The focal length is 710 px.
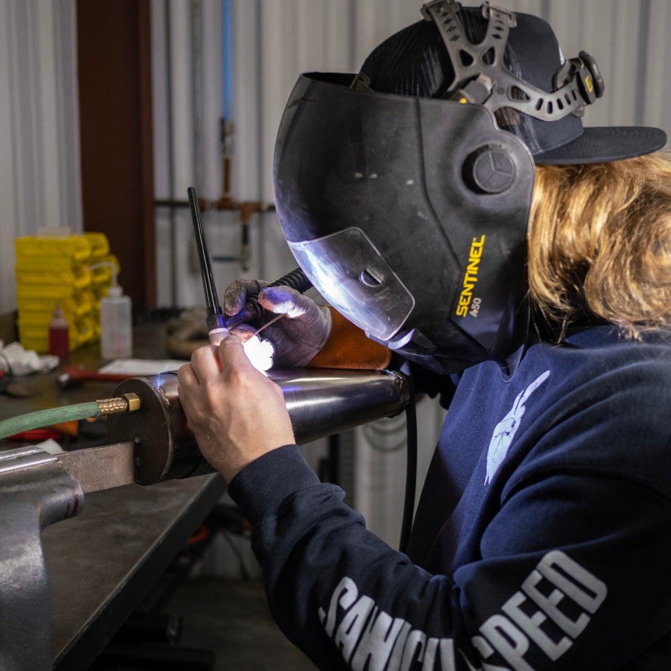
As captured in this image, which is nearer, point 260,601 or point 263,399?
point 263,399

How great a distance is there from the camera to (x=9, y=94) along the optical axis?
2.43m

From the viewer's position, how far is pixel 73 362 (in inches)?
85.7

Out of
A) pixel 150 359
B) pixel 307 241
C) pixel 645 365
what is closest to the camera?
pixel 645 365

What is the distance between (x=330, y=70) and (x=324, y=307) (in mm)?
1880

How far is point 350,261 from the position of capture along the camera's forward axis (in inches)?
28.9

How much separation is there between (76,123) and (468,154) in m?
2.62

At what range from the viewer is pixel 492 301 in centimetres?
74

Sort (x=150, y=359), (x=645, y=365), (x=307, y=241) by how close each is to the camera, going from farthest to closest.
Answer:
(x=150, y=359), (x=307, y=241), (x=645, y=365)

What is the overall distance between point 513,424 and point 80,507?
0.46 m

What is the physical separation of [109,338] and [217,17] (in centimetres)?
134

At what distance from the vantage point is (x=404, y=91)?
72 cm

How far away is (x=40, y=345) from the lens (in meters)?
2.33

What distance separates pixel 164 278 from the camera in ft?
9.74

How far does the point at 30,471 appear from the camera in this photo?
696mm

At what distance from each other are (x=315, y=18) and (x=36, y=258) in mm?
1370

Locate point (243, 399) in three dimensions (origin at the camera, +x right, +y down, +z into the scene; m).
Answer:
(-0.10, 0.07, 0.77)

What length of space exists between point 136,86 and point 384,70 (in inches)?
94.4

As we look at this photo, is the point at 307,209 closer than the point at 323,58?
Yes

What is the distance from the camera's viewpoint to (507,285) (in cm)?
73

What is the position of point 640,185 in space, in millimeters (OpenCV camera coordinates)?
(319, -157, 739)

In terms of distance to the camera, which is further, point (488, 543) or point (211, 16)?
point (211, 16)

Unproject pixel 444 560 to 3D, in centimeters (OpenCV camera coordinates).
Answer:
(14, 29, 90)
